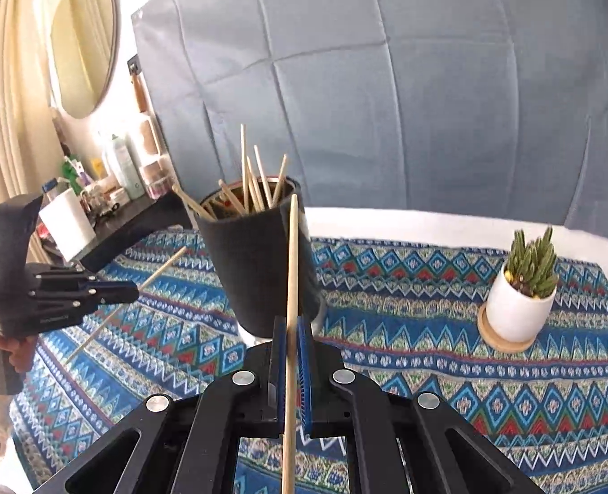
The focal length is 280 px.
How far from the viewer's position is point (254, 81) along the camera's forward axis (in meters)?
0.457

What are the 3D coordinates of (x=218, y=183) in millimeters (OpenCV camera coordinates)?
(-211, -159, 649)

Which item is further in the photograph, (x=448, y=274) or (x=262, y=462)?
(x=448, y=274)

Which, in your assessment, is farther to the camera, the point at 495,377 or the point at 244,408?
the point at 495,377

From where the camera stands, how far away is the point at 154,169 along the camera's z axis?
2.171 ft

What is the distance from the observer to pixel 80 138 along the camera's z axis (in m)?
0.767

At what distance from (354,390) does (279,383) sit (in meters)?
0.023

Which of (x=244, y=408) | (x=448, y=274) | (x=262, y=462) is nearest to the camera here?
(x=244, y=408)

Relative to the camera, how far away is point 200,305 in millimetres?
384

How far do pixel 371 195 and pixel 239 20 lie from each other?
1.423 ft

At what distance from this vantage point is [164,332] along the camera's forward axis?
0.346m

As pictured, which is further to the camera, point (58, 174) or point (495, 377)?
point (58, 174)

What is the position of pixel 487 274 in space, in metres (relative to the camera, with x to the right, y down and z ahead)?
(0.264, 0.037, 0.330)

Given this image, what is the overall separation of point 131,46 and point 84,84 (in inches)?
12.61

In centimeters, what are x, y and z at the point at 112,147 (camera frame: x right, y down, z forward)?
(-58.0, -31.2, 65.9)

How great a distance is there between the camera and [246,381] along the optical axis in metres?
0.076

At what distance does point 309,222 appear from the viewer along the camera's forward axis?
0.570m

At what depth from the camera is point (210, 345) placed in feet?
1.035

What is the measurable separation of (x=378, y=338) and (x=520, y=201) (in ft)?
1.208

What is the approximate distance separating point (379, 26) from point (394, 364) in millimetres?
472

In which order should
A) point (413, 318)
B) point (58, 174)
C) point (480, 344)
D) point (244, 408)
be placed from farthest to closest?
1. point (58, 174)
2. point (413, 318)
3. point (480, 344)
4. point (244, 408)

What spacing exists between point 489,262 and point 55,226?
86.6 centimetres

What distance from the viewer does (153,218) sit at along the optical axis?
0.659 m
